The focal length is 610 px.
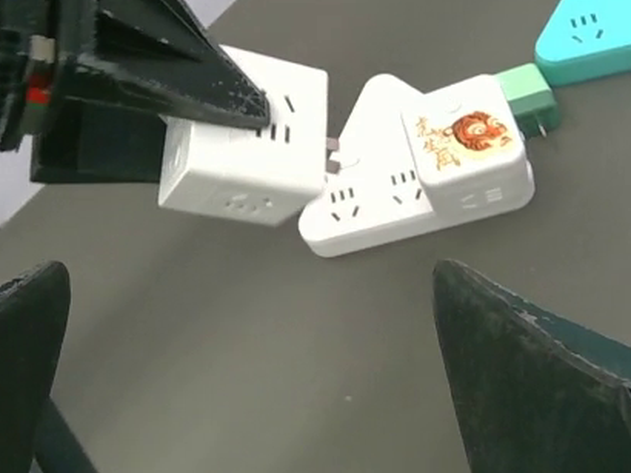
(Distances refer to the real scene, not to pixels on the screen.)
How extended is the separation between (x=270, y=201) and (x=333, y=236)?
142 millimetres

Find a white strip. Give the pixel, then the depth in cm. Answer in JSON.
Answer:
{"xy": [367, 211], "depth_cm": 39.8}

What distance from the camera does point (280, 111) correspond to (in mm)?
256

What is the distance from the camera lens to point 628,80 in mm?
422

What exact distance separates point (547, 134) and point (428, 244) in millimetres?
113

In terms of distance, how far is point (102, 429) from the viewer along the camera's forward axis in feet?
1.363

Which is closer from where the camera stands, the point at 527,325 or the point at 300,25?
the point at 527,325

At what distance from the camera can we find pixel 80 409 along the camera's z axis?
1.416 ft

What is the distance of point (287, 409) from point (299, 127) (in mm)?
194

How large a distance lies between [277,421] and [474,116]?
213 mm

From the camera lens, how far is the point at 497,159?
1.051 ft

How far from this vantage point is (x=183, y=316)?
1.459 feet

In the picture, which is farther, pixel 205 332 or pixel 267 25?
pixel 267 25

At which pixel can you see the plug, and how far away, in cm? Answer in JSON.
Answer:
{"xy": [459, 140], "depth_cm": 32.9}

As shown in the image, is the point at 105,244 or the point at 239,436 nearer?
the point at 239,436

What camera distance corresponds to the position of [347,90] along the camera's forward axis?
0.517 m

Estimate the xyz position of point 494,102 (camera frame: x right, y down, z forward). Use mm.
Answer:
(97, -73, 330)

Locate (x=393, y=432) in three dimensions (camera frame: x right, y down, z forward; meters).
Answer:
(0.043, 0.109, 0.349)

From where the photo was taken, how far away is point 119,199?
545 mm
